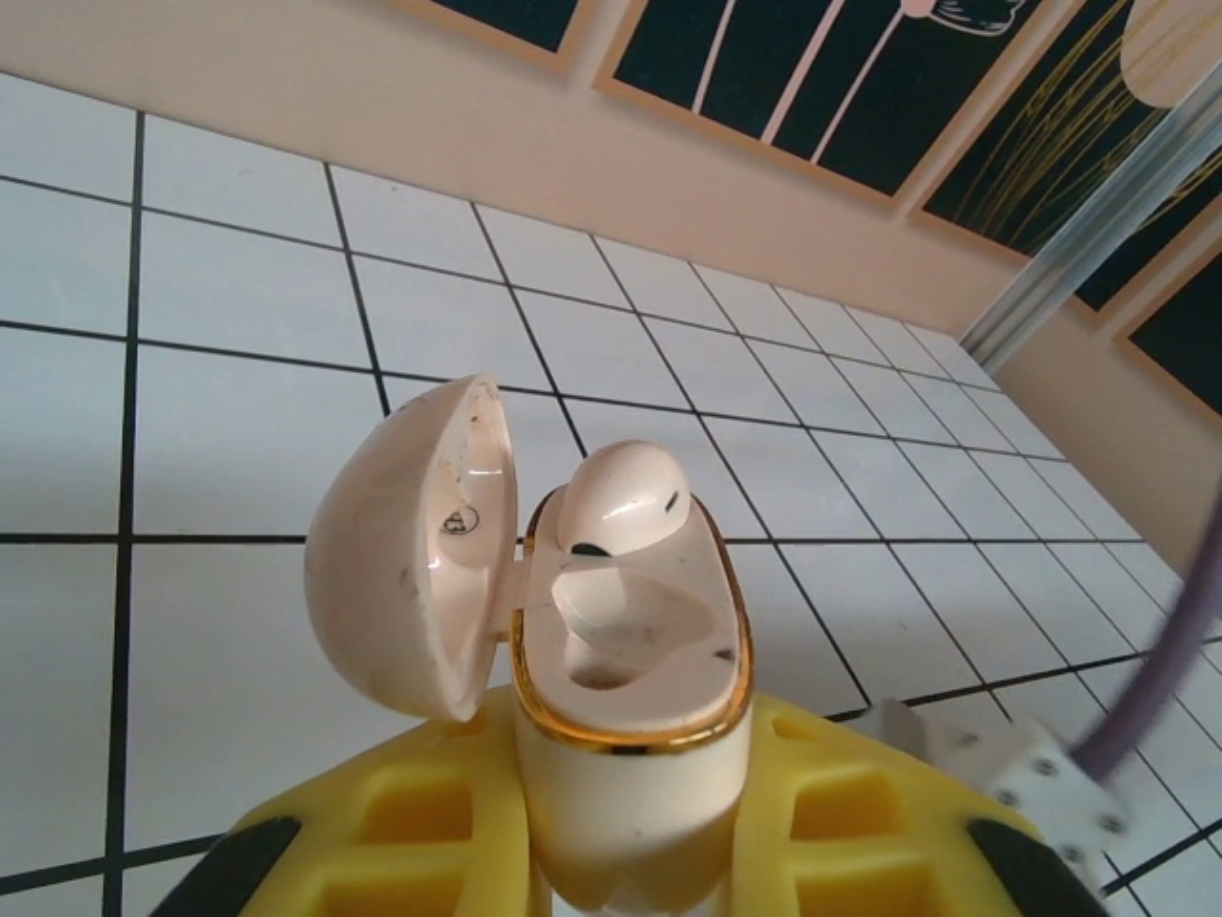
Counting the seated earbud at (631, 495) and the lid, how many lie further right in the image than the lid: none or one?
one

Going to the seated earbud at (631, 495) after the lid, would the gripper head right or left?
right

